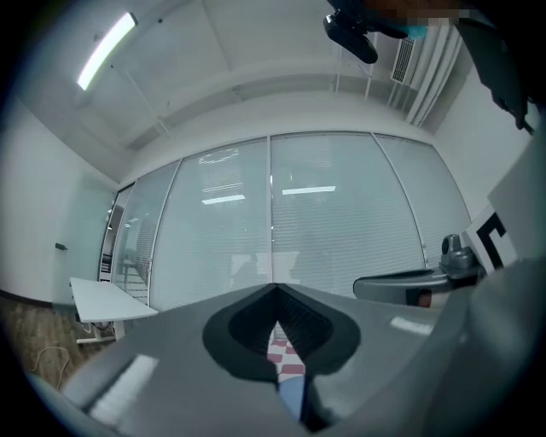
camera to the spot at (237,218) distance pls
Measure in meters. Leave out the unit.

0.850

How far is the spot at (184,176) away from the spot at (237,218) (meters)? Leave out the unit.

0.830

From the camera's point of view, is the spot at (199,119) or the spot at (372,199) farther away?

spot at (199,119)

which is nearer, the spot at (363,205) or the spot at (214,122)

spot at (363,205)

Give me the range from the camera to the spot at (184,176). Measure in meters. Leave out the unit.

1.109

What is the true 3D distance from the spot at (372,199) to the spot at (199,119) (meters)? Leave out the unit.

2.497

